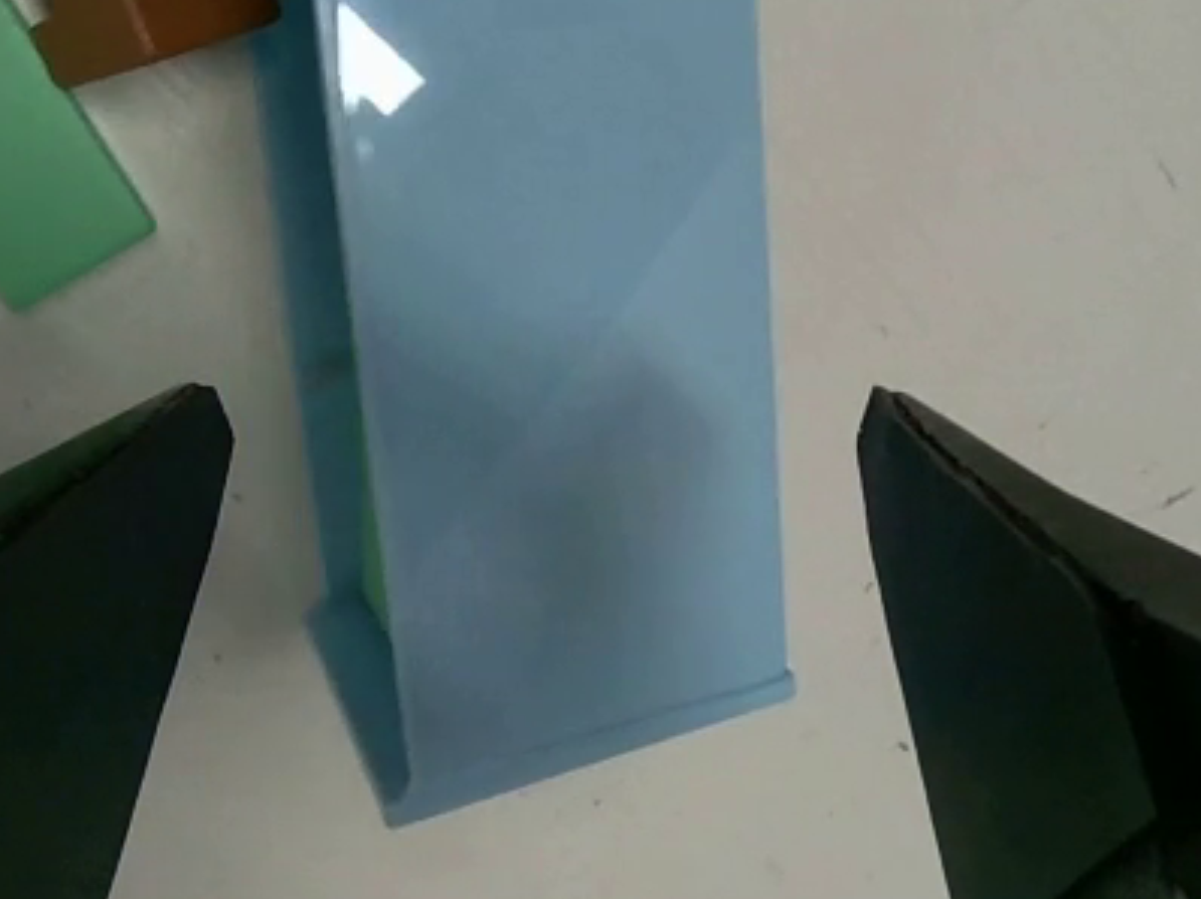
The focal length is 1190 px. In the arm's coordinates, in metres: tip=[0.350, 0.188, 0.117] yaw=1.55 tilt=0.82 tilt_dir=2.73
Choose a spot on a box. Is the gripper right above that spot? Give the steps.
Box: at (532, 149)
Spot straight below the gripper: (470, 365)
Offset right in the image ≈ 0.009 m
Offset up in the image ≈ 0.033 m
Image right, in the arm's axes = (cos(yaw), sin(yaw)) = (cos(1.55), sin(1.55)) = (0.021, 1.000)
Image up, in the arm's axes = (-sin(yaw), cos(yaw)) = (-1.000, 0.021)
Move = offset right × image right + offset up × image up = 0.009 × (0.021, 1.000) + 0.033 × (-1.000, 0.021) = (-0.033, 0.010) m
Goal = tip + move = (0.350, 0.188) + (-0.033, 0.010) = (0.317, 0.198) m
Distance to move = √((-0.033)² + 0.010²) = 0.034 m
Lined up (within 0.02 m)? 0.034 ≥ 0.02, so no
